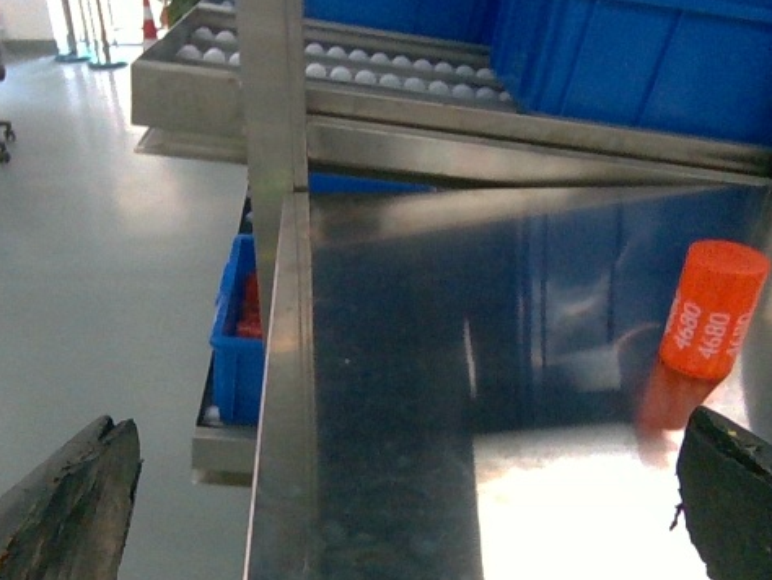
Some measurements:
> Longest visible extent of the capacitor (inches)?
3.7 in.
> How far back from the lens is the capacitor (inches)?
16.3 in.
